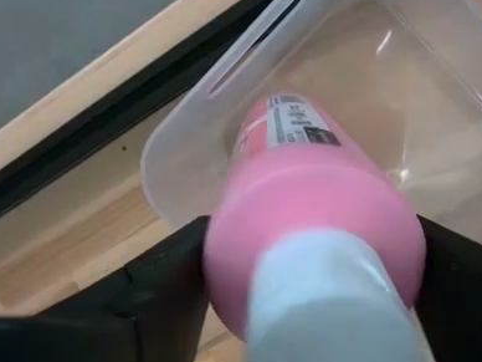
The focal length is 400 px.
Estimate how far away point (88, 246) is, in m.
0.25
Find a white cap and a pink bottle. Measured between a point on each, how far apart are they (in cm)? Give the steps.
White cap: pixel (332, 332), depth: about 5.5 cm
Pink bottle: pixel (314, 248), depth: about 6.9 cm
Gap across the image: about 0.8 cm
Depth gap = 6.9 - 5.5 = 1.4 cm
Straight-line distance = sqrt(gap across the image^2 + depth gap^2) = sqrt(0.8^2 + 1.4^2) = 1.6 cm
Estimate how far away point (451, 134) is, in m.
0.22
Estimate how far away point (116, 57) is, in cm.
21.9
